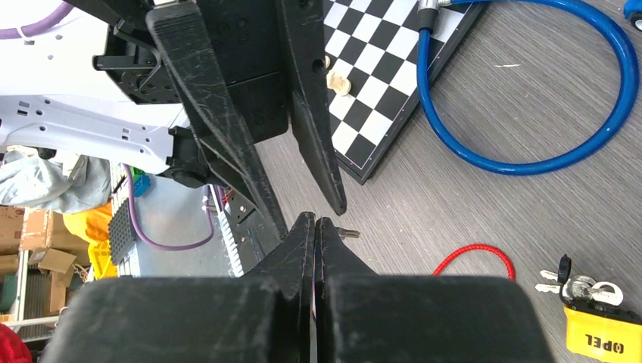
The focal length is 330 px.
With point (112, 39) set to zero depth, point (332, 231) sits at -14.4 cm.
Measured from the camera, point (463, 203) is 35.3 cm away.
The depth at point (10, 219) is 281.7 cm.
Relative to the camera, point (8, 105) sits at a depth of 35.6 cm.
